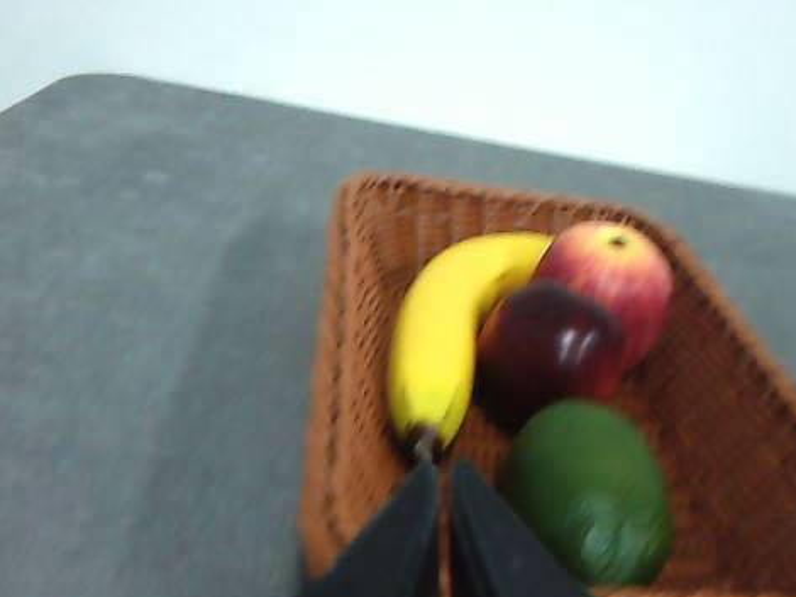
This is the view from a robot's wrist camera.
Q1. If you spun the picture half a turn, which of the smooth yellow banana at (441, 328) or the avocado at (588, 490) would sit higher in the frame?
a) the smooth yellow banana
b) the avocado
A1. b

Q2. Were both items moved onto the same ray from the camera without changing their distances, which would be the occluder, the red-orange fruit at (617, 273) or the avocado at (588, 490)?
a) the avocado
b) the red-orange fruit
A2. a

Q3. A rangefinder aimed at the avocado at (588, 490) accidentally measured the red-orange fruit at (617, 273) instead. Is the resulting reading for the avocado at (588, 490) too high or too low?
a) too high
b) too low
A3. a

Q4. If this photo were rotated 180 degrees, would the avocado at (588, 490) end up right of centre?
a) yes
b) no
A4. b

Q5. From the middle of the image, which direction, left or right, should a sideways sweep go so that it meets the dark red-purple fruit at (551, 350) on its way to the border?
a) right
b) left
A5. a

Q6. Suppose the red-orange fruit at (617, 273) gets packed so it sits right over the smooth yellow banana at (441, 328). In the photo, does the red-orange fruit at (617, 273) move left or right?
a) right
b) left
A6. b

